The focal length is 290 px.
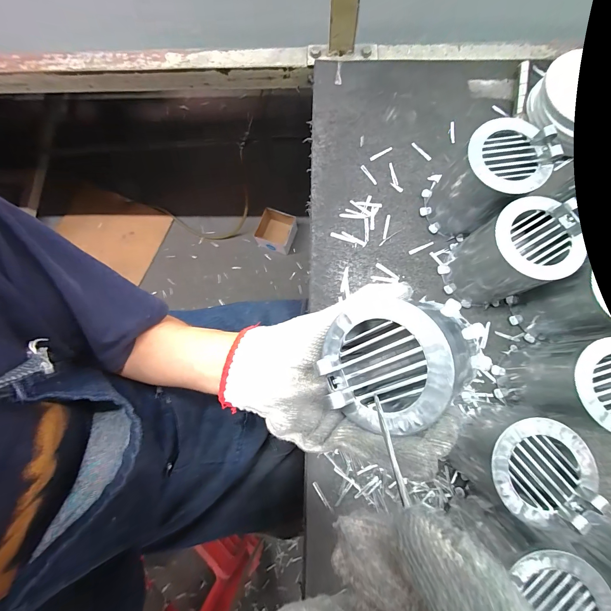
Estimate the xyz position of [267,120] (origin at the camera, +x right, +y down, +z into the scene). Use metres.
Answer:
(-0.152, -0.745, 1.157)

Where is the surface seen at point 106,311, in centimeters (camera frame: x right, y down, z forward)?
(-17.5, 0.6, 25.2)

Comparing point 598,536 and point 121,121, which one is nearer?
point 598,536

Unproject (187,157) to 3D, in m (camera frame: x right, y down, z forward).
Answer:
(-0.487, -0.614, 1.191)

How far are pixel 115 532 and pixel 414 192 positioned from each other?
504 mm

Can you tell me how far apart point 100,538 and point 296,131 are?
126.5 cm

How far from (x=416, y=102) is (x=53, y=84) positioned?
2.019 feet

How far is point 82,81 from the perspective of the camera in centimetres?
49.6

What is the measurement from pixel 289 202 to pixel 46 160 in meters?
1.037

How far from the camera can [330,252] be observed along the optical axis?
40.8 cm

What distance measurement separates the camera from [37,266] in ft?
0.685

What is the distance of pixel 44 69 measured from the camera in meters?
0.489

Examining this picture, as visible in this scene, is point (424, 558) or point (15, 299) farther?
point (15, 299)

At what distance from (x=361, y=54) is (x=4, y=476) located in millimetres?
644

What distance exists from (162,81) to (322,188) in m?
0.352

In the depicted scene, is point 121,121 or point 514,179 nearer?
point 514,179

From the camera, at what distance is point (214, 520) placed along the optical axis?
410mm

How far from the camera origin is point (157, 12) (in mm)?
950

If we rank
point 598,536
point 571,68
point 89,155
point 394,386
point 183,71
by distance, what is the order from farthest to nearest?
point 89,155 → point 183,71 → point 571,68 → point 598,536 → point 394,386

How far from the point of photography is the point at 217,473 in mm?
399

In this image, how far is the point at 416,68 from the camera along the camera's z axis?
17.87 inches

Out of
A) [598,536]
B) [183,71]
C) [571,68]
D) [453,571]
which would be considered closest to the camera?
[453,571]

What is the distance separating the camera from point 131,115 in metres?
1.423
